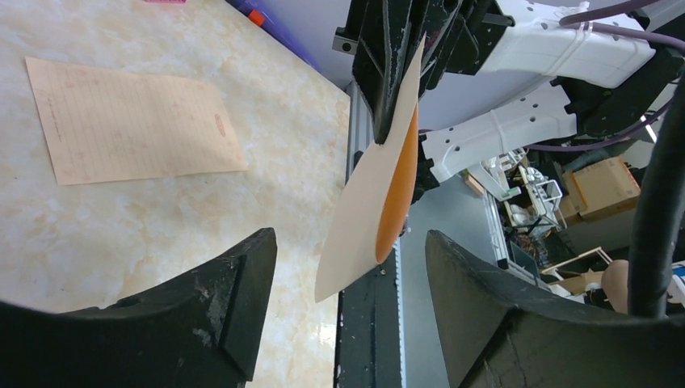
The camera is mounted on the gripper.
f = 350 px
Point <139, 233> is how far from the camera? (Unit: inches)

Looks like 13.7 in.

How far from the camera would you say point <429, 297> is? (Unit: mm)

Roughly 630 mm from the viewpoint.

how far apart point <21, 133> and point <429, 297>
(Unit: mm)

Roughly 596 mm.

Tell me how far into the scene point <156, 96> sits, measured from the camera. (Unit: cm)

Approximately 42.6 cm.

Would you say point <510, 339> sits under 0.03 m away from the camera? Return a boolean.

False

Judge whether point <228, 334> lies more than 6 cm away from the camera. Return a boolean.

True

